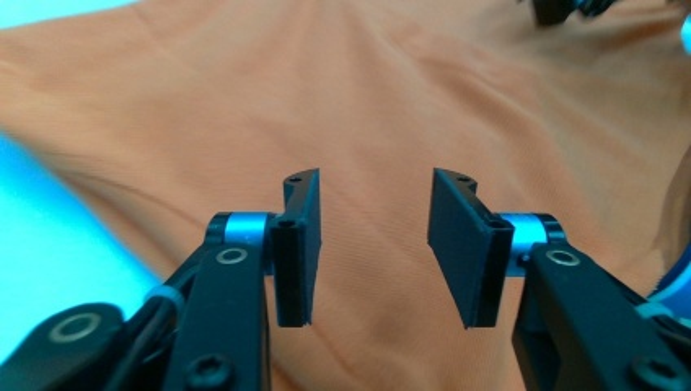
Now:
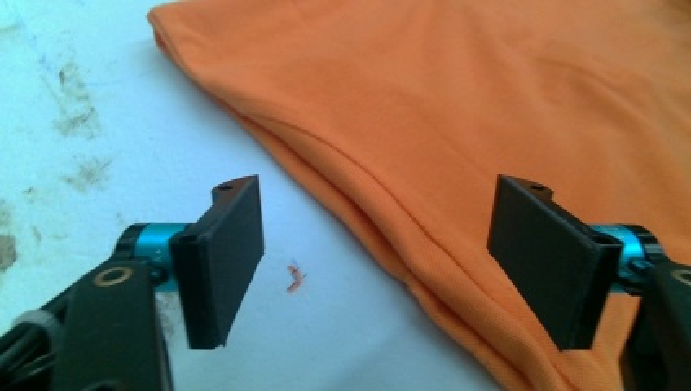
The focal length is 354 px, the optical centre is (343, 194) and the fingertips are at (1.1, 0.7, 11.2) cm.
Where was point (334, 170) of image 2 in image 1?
[168, 233]
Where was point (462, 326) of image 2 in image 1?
out of view
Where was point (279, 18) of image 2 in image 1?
[124, 39]
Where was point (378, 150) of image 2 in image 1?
[227, 199]
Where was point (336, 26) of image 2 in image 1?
[195, 46]
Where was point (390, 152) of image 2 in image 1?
[241, 199]
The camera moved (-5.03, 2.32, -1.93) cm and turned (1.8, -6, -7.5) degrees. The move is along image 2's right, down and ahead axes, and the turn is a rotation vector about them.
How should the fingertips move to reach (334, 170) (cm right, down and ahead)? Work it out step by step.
Same point in image 1: (168, 233)
Lens distortion: small
Corrected for the turn = (168, 233) rotated by (-1.8, 6, 7.5) degrees = (207, 222)
Disparity in x = 207 − 334 = -127 px
Pixels from centre = 207 − 343 = -136 px
Depth = (focal length × move right − pixels from centre × move ahead) / disparity = (354 × (-5.03) − (-136) × (-1.93)) / (-127) = (-1780.62 − 262.48) / (-127) = -2043.1 / (-127) = 16.1 cm
Right of the camera = (x − centre x) × depth / focal length = (334 − 343) × 16.1 / 354 = -0.4 cm
Down from the camera = (y − centre y) × depth / focal length = (170 − 194) × 16.1 / 354 = -1.1 cm
Offset = (right, down, depth) − fingertips = (-0.4, -1.1, 16.1) − (1.1, 0.7, 11.2) = (-1.5, -1.8, 4.9) cm
Between the fingers? no
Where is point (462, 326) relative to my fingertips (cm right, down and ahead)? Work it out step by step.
Same point in image 1: out of view, so can't triangulate
Depth ≈ 13.5 cm
Right of the camera = (x − centre x) × depth / focal length = (462 − 343) × 13.5 / 354 = 4.5 cm
Down from the camera = (y − centre y) × depth / focal length = (326 − 194) × 13.5 / 354 = 5.0 cm
Offset = (right, down, depth) − fingertips = (4.5, 5.0, 13.5) − (1.1, 0.7, 11.2) = (3.4, 4.3, 2.3) cm
Between the fingers? no
